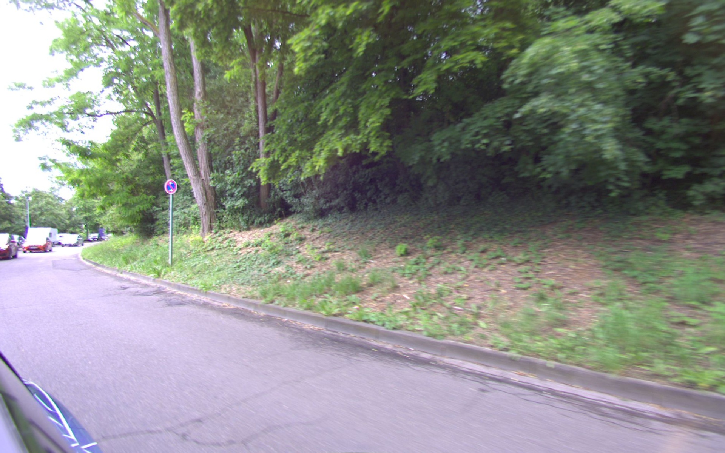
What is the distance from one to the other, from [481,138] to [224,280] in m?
6.44

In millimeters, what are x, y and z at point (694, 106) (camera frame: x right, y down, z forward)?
(5801, -1991, 6480)

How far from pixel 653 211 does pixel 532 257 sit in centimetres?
233

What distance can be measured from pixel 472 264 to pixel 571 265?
1449 mm

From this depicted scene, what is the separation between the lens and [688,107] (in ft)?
22.0

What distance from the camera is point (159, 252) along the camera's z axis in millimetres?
13807

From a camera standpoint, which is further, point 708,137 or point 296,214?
point 296,214

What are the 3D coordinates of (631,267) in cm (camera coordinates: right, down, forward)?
(367, 54, 502)

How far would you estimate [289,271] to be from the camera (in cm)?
830

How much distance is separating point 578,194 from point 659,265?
262cm

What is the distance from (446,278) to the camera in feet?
20.2

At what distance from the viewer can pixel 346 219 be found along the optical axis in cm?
1105

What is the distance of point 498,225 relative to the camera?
7.48 metres

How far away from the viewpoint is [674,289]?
438cm

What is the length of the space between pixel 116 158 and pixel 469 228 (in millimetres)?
21276

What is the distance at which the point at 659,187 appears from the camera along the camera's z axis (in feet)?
22.9

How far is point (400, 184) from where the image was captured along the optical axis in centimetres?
1127

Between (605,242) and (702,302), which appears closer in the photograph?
(702,302)

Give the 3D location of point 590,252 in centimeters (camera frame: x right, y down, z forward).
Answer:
(353, 40, 570)

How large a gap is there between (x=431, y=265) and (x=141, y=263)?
10476mm

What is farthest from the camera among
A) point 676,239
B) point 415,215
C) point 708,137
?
point 415,215

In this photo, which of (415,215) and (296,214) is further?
(296,214)

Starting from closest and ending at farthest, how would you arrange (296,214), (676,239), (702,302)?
(702,302)
(676,239)
(296,214)
